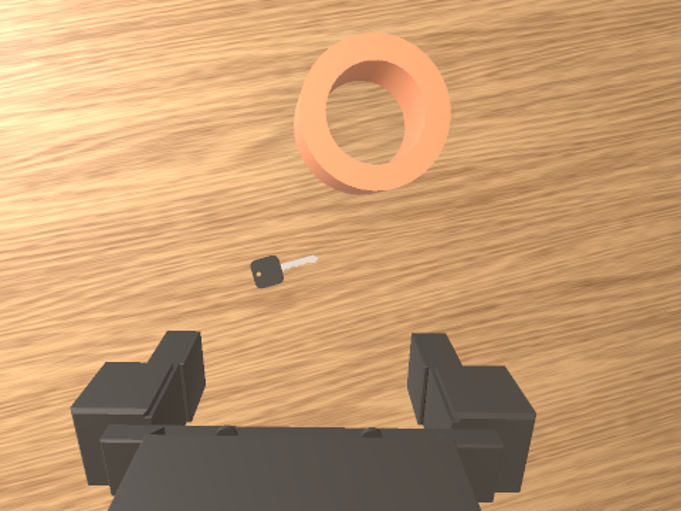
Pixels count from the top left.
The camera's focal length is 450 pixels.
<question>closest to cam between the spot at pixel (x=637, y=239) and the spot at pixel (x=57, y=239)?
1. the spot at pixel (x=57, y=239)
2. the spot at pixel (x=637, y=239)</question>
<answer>1</answer>
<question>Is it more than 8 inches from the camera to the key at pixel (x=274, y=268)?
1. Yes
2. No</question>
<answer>1</answer>
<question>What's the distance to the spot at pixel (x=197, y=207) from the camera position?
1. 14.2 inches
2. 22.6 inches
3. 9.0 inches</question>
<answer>1</answer>
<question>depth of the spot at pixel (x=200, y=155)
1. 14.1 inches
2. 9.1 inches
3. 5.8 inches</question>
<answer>1</answer>
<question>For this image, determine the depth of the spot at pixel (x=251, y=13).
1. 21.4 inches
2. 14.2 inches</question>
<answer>2</answer>
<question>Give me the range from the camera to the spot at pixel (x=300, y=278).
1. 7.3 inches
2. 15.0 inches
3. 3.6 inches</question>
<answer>2</answer>
